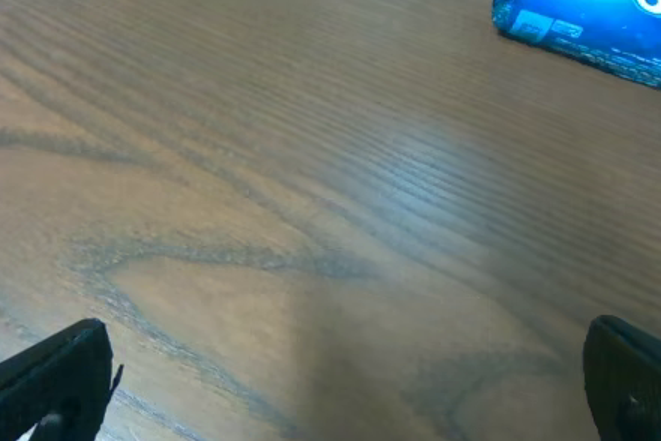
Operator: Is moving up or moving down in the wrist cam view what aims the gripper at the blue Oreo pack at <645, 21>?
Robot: up
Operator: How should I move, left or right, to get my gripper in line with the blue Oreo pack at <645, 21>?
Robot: right
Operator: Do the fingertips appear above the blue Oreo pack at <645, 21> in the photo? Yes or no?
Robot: No
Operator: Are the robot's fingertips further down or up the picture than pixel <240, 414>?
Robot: Up
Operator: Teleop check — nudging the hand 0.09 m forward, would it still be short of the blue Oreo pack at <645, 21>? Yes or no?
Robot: Yes
